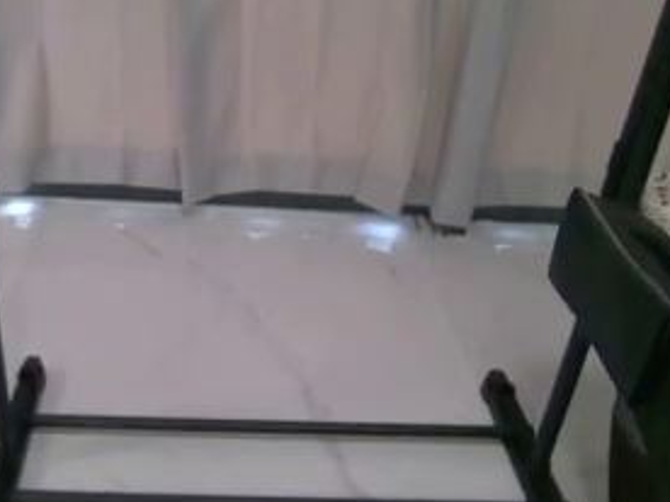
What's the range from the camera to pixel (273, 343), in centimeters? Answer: Around 132.3 cm.
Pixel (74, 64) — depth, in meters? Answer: The depth is 1.558 m.
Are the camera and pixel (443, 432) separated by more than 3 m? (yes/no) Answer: no
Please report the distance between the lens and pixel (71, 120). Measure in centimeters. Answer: That's 161.8 cm.
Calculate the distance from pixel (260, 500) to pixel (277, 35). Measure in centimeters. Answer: Estimated: 95.3 cm.
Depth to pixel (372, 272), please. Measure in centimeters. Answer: Somewhere near 156.4 cm.
